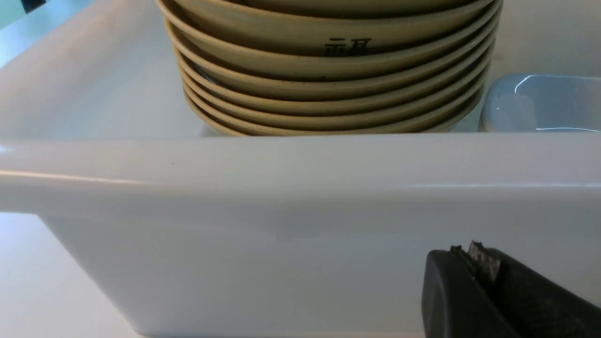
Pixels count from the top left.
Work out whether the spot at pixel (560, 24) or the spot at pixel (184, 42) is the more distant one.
the spot at pixel (560, 24)
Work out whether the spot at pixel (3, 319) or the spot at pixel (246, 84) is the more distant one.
the spot at pixel (3, 319)
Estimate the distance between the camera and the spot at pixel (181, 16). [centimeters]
21.1 cm
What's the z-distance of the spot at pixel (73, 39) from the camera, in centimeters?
23.6 cm
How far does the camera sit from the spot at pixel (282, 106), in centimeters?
21.4 cm
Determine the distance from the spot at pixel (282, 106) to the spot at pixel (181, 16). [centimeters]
6.7 cm
